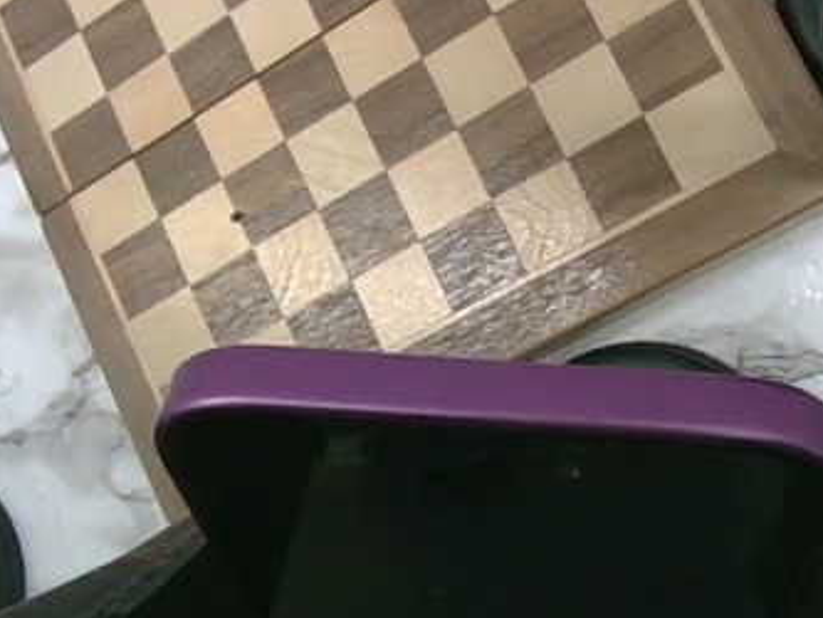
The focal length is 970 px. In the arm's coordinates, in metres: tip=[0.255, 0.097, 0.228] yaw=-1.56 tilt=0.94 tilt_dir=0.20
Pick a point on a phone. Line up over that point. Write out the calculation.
Phone: pixel (527, 572)
Where the gripper would land: (513, 502)
Gap right in the image ≈ 0.011 m
Gap up in the image ≈ -0.006 m
Image right, in the arm's axes = (cos(yaw), sin(yaw)) = (cos(-1.56), sin(-1.56)) = (0.011, -1.000)
Image up, in the arm's axes = (-sin(yaw), cos(yaw)) = (1.000, 0.011)
Move = gap right * image right + gap up * image up = 0.011 * (0.011, -1.000) + (-0.006) * (1.000, 0.011) = (-0.006, -0.011) m
Target = tip + move = (0.255, 0.097) + (-0.006, -0.011) = (0.249, 0.086) m
Distance to move = sqrt((-0.006)^2 + (-0.011)^2) = 0.013 m
Lined up already (within 0.02 m)? 0.013 < 0.02, so yes
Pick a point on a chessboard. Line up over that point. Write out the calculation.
Chessboard: pixel (362, 60)
Where the gripper would land: (513, 502)
Gap right in the image ≈ -0.112 m
Gap up in the image ≈ 0.145 m
Image right, in the arm's axes = (cos(yaw), sin(yaw)) = (cos(-1.56), sin(-1.56)) = (0.011, -1.000)
Image up, in the arm's axes = (-sin(yaw), cos(yaw)) = (1.000, 0.011)
Move = gap right * image right + gap up * image up = -0.112 * (0.011, -1.000) + 0.145 * (1.000, 0.011) = (0.144, 0.114) m
Target = tip + move = (0.255, 0.097) + (0.144, 0.114) = (0.399, 0.211) m
Distance to move = sqrt(0.144^2 + 0.114^2) = 0.184 m
Lined up already (within 0.02 m)? 0.184 >= 0.02, so no
